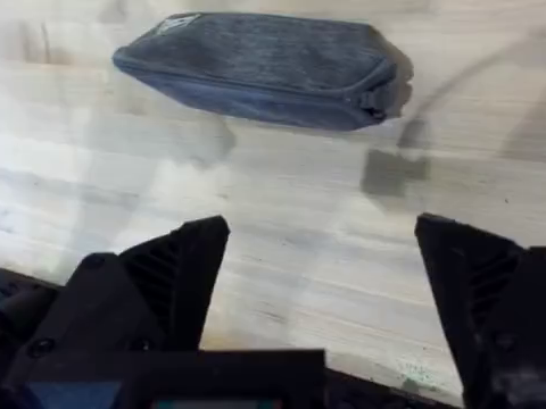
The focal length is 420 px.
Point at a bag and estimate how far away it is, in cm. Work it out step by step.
Location: (282, 69)
Endpoints: (114, 55), (394, 81)
Span in the image = √((394 − 114)² + (81 − 55)²) = 281 px
Real span ≈ 21.9 cm
Depth = focal length × real span / span in the image = 420 × 21.9 / 281 = 32.7 cm
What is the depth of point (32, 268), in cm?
57.3
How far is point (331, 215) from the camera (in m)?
0.398
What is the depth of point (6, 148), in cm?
53.3
